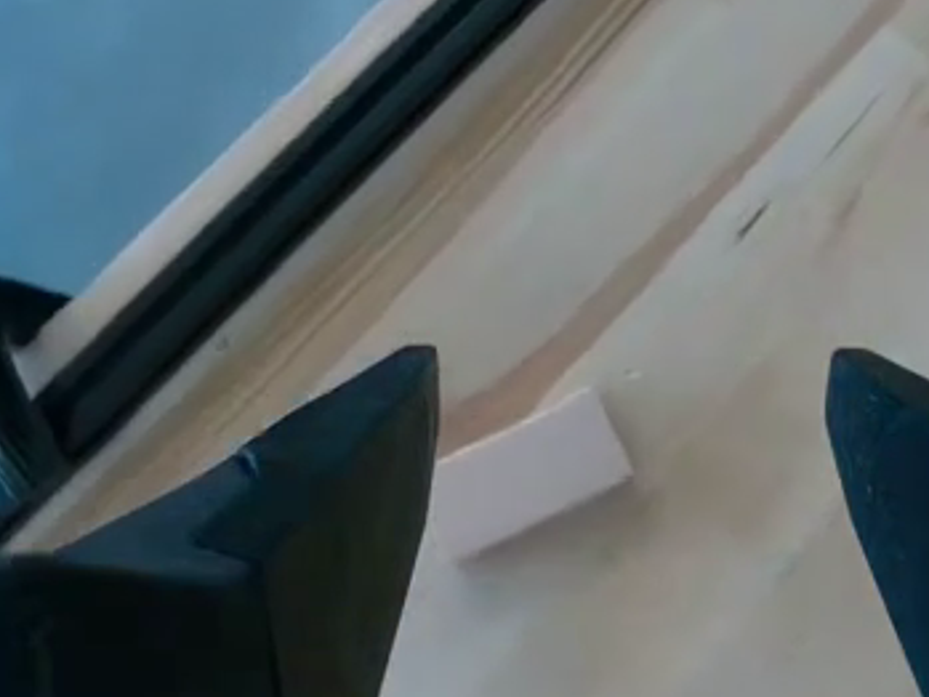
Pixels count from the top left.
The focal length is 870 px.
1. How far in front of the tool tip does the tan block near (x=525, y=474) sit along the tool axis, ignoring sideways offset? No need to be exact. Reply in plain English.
Only counting the approach direction, the tan block near (x=525, y=474) is forward of the fingertip plane by 12cm.
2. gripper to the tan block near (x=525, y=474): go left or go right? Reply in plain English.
The side of the gripper that the tan block near (x=525, y=474) is on is the left.
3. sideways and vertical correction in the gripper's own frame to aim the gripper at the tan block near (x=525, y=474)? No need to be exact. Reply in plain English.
Aligning the claw with the tan block near (x=525, y=474) in gripper coordinates takes 2cm left and 10cm down.
